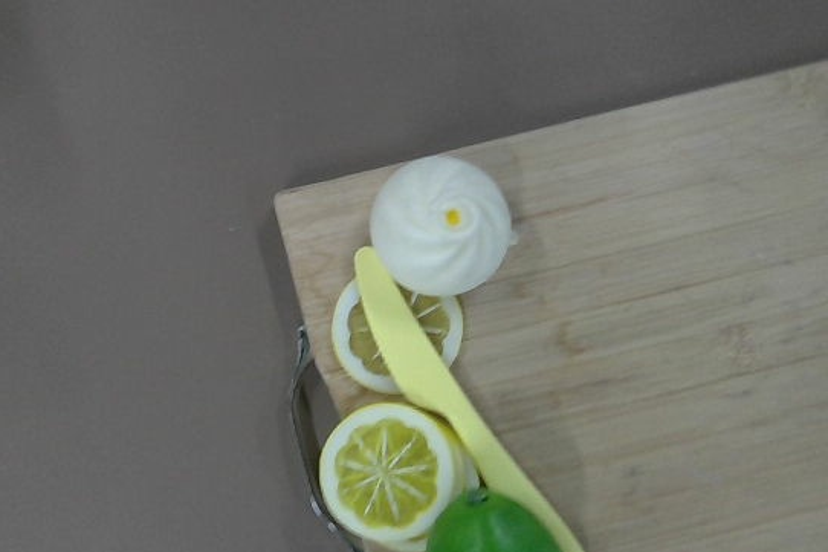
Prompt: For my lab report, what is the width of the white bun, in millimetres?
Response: 56

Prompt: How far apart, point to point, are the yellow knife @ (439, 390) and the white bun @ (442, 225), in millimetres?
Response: 76

